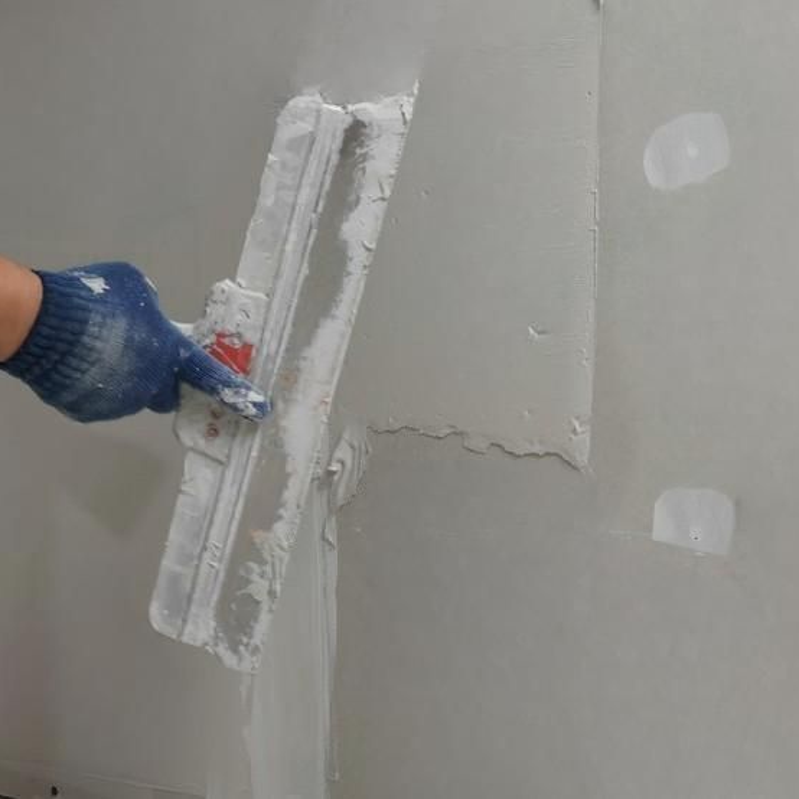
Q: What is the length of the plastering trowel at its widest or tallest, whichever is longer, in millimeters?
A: 347
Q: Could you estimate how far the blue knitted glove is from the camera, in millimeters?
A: 900
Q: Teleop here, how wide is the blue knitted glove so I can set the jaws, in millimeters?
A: 92
